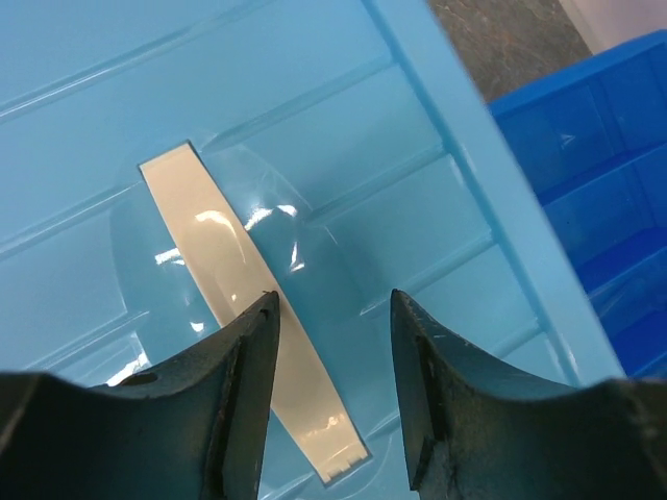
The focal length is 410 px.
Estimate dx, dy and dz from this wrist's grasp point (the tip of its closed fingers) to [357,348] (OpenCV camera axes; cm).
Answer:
(0.9, 1.9, 1.1)

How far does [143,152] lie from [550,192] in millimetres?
371

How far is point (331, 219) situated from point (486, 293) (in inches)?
3.17

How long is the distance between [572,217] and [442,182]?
29.4 cm

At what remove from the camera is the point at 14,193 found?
137 millimetres

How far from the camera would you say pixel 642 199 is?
1.332 ft

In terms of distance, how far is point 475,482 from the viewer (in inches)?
2.56

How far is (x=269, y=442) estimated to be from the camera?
148 mm

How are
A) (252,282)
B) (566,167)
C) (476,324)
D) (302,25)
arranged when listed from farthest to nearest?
(566,167) → (476,324) → (302,25) → (252,282)

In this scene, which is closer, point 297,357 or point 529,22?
point 297,357

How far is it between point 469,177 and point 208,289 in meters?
0.122

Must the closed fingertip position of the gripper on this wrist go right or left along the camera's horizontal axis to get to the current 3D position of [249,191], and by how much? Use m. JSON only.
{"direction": "left", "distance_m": 0.031}

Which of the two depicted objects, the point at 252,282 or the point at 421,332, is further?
the point at 252,282

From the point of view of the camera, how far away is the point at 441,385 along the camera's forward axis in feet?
0.254

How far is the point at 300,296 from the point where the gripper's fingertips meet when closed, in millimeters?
14

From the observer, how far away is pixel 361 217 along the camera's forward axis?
0.163m

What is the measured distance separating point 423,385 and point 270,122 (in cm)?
11.0

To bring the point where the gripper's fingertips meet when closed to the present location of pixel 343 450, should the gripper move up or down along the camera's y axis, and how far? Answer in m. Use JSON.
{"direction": "down", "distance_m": 0.055}

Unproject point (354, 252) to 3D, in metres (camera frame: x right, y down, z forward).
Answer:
(0.006, 0.001, 0.161)

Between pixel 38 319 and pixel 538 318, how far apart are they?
0.203m

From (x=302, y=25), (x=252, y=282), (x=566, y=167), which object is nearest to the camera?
(x=252, y=282)

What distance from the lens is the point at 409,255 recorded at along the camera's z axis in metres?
0.168

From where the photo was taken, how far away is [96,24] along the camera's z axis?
14.2 cm

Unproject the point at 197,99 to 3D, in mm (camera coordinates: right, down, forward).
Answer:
(-52, -55, 148)

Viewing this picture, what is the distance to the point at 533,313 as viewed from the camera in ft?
0.628

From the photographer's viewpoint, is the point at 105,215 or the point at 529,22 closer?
the point at 105,215

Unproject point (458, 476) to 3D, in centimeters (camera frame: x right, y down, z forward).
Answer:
(2.0, 3.9, 7.0)
